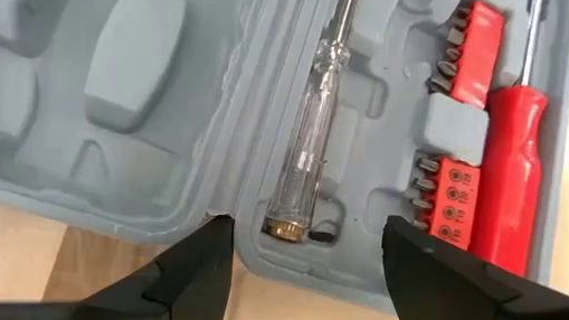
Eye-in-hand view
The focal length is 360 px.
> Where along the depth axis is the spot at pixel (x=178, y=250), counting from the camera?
around 7.7 centimetres
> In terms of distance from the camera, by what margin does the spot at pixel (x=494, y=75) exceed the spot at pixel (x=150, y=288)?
around 9.0 centimetres
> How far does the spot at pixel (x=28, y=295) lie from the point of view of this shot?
around 10.6 centimetres
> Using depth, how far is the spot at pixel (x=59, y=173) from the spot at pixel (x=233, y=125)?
around 5.3 centimetres
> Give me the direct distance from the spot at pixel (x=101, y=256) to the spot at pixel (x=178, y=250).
around 5.3 centimetres
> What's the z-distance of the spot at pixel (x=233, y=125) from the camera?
around 11.1 centimetres
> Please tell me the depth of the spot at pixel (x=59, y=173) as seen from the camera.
around 10.5 centimetres
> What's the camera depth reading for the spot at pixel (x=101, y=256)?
around 11.4 centimetres
